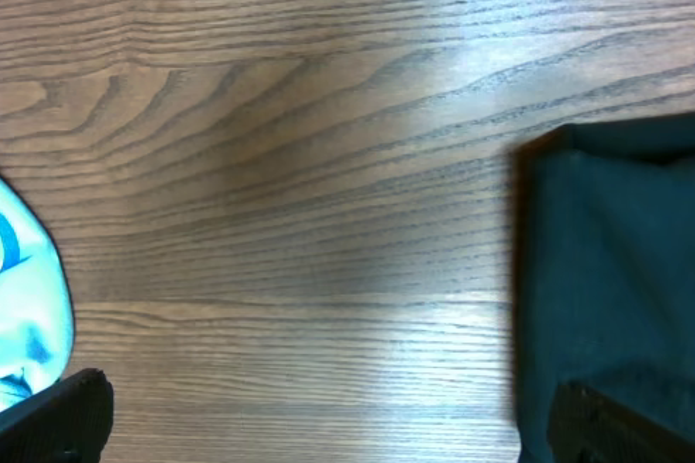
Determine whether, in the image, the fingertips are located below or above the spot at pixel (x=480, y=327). Below.
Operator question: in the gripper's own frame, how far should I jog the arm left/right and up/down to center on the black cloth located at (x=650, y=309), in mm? Right 156 mm; down 59 mm.
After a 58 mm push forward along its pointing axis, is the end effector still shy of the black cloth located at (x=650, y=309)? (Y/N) Y.
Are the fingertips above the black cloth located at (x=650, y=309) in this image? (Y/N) N.
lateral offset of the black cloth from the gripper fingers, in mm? Right 156 mm.
